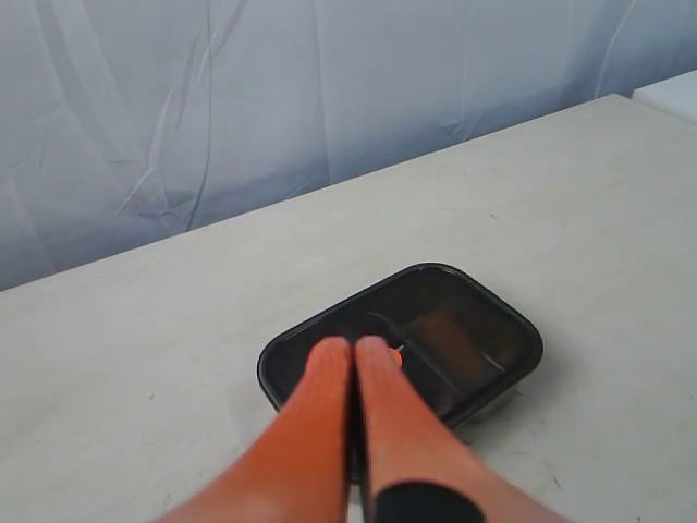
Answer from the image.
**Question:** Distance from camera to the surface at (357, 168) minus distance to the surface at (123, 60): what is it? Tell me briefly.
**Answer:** The surface at (357, 168) is 24 cm farther back.

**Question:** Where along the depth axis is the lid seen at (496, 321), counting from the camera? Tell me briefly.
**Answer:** Maybe 47 cm.

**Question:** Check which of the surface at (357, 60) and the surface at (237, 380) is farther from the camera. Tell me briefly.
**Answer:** The surface at (357, 60) is further.

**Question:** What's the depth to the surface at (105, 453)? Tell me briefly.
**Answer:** 45 cm.

